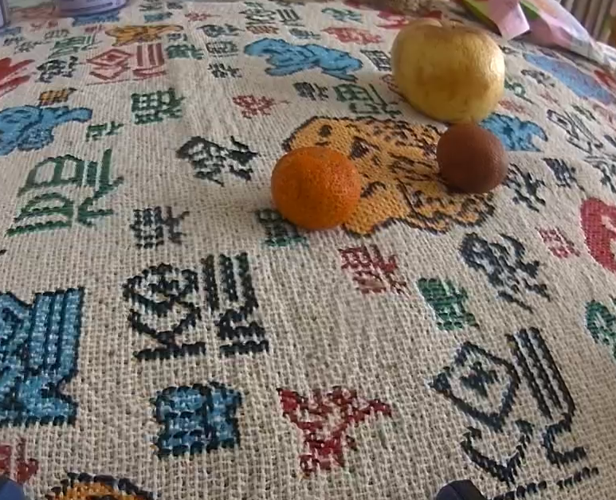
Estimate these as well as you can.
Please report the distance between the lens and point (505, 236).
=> Maybe 19.3 centimeters.
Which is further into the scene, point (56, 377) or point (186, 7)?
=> The more distant is point (186, 7).
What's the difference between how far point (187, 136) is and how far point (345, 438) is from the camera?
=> Something like 9.7 centimeters.
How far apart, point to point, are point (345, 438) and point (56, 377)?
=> That's roughly 8.1 centimeters.
